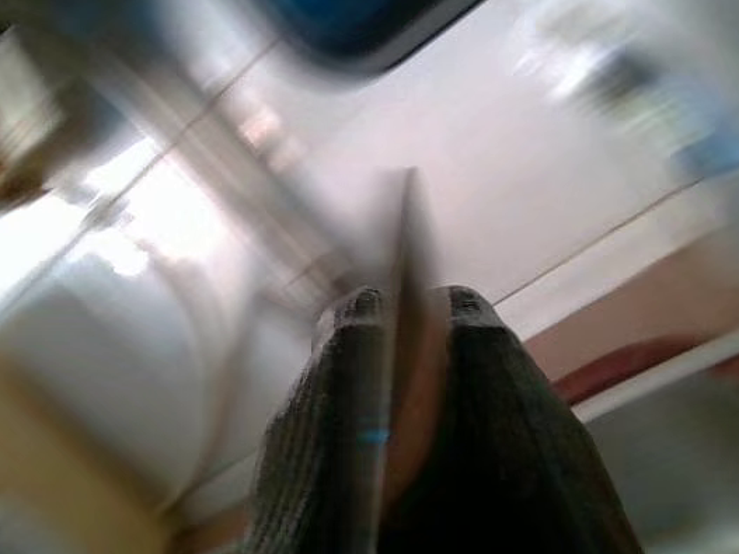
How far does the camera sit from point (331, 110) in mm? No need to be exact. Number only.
365

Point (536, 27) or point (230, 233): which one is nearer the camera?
point (536, 27)

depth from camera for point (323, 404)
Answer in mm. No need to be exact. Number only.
66

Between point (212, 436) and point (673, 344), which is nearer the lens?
point (673, 344)

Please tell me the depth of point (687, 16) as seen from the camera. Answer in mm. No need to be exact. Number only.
312

